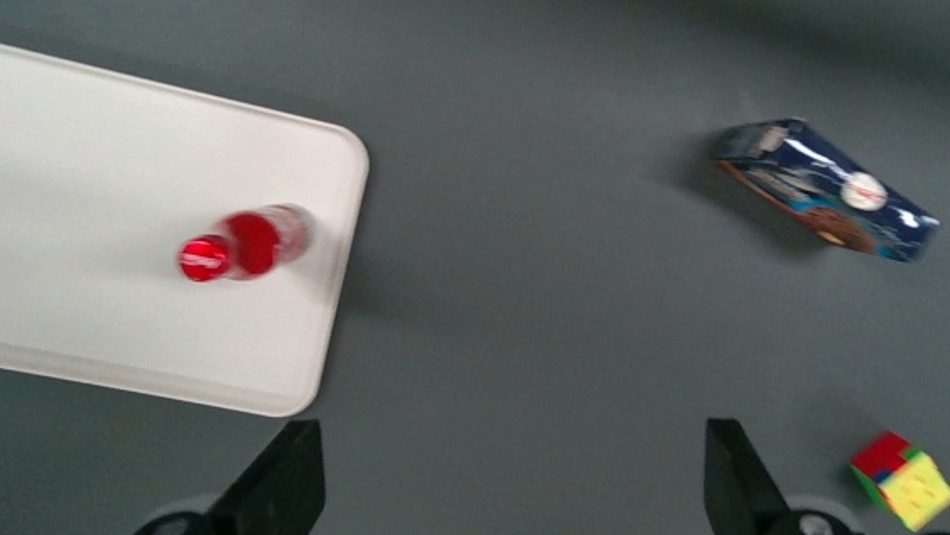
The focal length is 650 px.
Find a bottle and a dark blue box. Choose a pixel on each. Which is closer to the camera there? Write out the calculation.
Bottle: pixel (248, 242), depth ≈ 45.4 cm
Dark blue box: pixel (782, 157), depth ≈ 51.5 cm
Comparison: 45.4 < 51.5
Answer: bottle
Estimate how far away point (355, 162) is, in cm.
59.0
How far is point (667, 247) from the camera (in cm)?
63.5
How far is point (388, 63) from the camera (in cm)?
59.2
